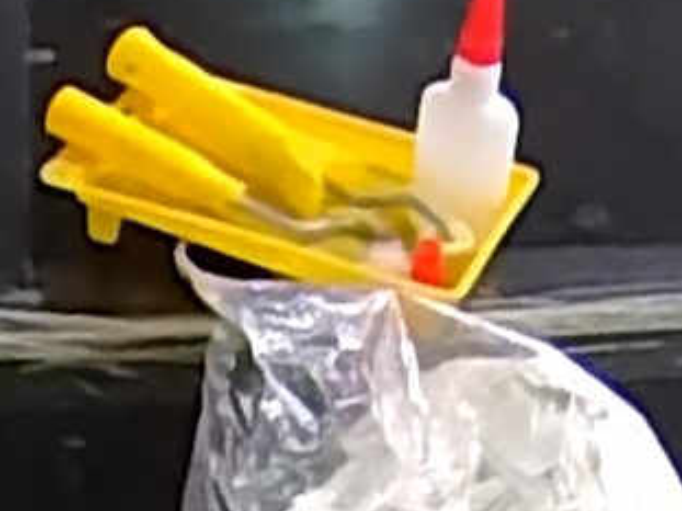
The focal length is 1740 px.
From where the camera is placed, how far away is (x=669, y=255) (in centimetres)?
82.4

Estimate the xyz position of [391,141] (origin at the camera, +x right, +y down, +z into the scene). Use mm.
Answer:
(23, -52, 796)

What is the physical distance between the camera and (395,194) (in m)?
0.781

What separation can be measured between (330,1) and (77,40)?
0.149 metres

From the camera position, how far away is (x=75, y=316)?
2.442ft

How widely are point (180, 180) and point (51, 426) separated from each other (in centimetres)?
13.5

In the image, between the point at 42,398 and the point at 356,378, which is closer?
the point at 356,378

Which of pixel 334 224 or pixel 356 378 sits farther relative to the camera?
pixel 334 224

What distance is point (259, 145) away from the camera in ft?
2.591

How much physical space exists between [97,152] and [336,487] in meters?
0.218

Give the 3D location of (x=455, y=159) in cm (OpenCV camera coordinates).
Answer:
(5.0, -4.2, 76.3)

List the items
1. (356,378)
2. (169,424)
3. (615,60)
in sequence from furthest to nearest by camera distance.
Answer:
(615,60), (169,424), (356,378)

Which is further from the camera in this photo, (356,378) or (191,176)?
(191,176)

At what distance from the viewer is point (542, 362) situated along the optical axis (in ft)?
2.093

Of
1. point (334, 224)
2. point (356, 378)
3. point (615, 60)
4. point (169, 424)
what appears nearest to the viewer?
point (356, 378)

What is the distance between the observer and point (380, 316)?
59.0 cm

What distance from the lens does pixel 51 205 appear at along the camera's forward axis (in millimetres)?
788

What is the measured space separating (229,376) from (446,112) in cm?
18.2

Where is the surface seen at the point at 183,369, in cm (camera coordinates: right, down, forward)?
(-6.4, 4.7, 71.1)

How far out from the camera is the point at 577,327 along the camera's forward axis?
772 mm

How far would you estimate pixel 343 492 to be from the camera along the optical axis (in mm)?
651

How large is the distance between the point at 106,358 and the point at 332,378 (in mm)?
210

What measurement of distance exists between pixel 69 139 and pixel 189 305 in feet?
0.332
